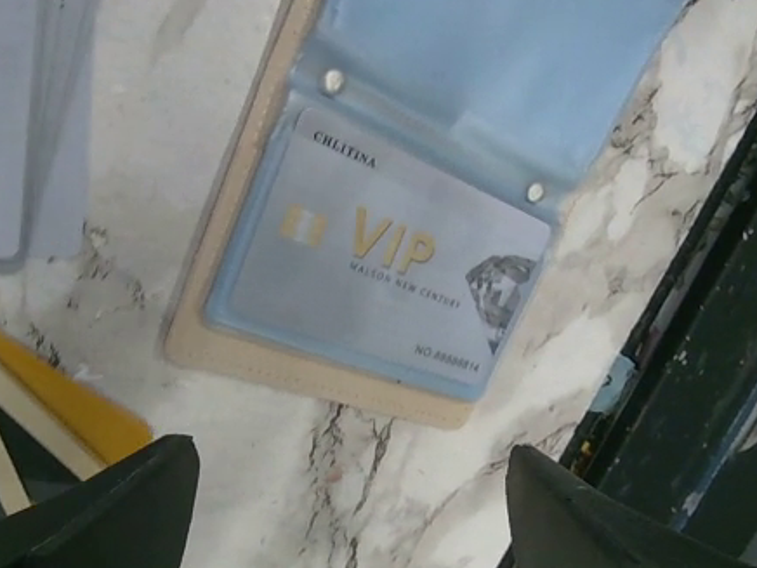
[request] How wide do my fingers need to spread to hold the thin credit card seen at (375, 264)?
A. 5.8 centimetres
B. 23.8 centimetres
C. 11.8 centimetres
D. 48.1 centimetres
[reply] A
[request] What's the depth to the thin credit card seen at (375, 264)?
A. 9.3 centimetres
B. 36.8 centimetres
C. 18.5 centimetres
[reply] C
